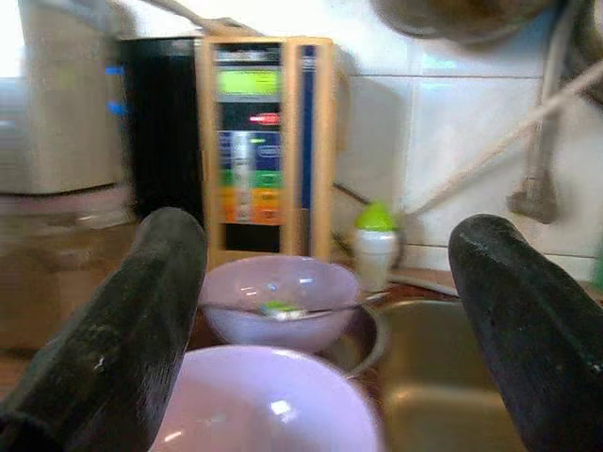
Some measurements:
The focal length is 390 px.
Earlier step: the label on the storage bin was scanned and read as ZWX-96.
Input: Tell me the distance between the camera and the surface at column 561, row 255. Report lengths in cm. Leave out the unit.
Output: 53.2
Input: How far off is the point at pixel column 282, row 310 from whoever took this picture, in cm? Leave out the unit.
Output: 28.6
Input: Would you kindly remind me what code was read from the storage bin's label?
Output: The storage bin's label was read as ZWX-96.
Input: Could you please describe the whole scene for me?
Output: Two dark gripper fingers reach in from the left and right over what looks like a kitchen counter. Between them are two pale pinkish bowls, with a metal basin to the right and a small white container with a green top behind. A wood-framed device with a lit green display stands further back, against a pale tiled wall.
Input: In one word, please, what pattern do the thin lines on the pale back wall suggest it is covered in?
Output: Tiles
Input: What's the camera's distance to the surface at column 441, row 425, in cm? Leave out the unit.
Output: 47.1
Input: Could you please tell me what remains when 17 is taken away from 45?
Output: Taking 17 away from 45 leaves 28.
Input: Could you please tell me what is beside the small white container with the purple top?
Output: Its top is green, not purple; a pale bowl is beside it.
Input: Work out how much farther the surface at column 599, row 220 lies from the camera than the surface at column 15, row 184 does. Report lengths in cm. Leave out the unit.
Output: 22.9
